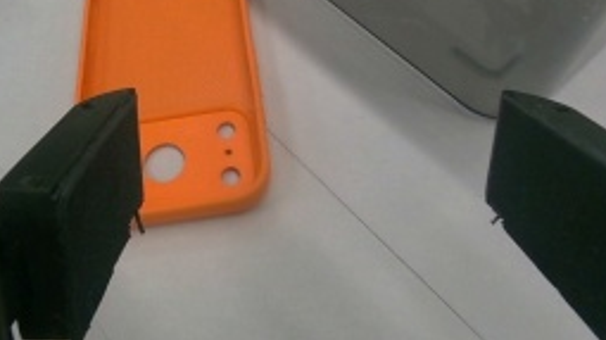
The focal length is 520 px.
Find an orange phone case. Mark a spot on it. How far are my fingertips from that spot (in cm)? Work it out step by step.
Where the fingertips would meet: at (308, 126), depth ~ 11.2 cm
Orange phone case: at (169, 46), depth ~ 23.4 cm
Forward = object depth - fingertip depth = 23.4 - 11.2 = 12.2 cm
Right of the fingertips ~ -5.3 cm
Down from the fingertips ~ -2.9 cm
Straight-line distance = sqrt(forward**2 + right**2 + down**2) = sqrt(12.2**2 + (-5.3)**2 + (-2.9)**2) = 13.6 cm
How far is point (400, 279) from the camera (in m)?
0.177
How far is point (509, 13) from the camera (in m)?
0.156
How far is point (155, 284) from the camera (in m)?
0.184
